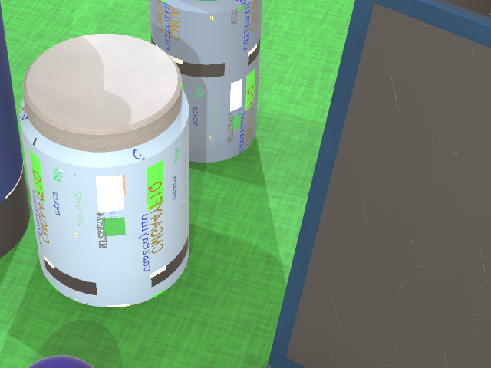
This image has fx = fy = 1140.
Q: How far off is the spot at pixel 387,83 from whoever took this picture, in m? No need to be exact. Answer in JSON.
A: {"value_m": 0.49}
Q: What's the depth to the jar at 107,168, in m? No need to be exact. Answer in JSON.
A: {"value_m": 0.55}
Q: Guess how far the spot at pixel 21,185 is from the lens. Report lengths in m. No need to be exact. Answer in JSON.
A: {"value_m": 0.64}
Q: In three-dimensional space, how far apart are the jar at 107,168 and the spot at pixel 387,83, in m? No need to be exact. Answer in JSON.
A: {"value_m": 0.14}
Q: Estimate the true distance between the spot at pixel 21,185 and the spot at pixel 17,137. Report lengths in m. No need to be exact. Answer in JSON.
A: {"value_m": 0.03}
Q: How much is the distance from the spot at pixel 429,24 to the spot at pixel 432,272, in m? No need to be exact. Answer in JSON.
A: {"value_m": 0.12}
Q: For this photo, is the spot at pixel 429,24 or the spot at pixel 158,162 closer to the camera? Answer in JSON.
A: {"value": "spot at pixel 429,24"}
